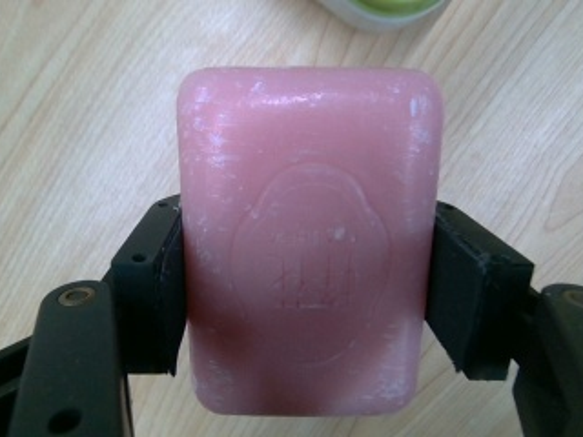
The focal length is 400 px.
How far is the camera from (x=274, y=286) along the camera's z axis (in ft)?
0.245

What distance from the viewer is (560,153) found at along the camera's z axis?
17.1 centimetres

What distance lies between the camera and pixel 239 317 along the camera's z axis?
0.077 meters

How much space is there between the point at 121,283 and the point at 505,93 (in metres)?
0.163

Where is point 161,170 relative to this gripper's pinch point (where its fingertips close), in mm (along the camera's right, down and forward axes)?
(-56, -22, 51)

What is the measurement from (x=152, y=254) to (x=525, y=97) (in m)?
0.162

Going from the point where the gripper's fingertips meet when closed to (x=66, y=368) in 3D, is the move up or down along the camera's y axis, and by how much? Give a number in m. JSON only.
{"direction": "down", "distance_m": 0.018}

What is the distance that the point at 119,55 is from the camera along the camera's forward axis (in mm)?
152

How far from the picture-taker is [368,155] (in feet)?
0.229

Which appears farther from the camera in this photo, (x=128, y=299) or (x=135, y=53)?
(x=135, y=53)

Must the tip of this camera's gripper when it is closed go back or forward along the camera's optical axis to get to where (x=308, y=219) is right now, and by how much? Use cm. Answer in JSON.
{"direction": "back", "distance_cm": 4.0}

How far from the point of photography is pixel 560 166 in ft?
0.564

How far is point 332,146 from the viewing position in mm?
69

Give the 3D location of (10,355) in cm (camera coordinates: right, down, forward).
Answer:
(-4.6, 2.3, 6.1)

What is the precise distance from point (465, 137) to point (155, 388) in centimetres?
18.0

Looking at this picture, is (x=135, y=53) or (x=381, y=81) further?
(x=135, y=53)

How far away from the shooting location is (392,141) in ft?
0.228

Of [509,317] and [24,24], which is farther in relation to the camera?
[24,24]

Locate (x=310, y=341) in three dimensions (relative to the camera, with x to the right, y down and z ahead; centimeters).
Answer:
(0.4, 2.4, 7.8)

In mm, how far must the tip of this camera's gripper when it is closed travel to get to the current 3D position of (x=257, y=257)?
40

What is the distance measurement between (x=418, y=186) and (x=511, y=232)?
12.7cm

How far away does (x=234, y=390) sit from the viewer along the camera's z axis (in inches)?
3.19

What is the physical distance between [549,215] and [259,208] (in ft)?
0.511

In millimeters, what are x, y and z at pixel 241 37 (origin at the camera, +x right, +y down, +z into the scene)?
(-20, -71, 153)

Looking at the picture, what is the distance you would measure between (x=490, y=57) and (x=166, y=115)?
0.429ft
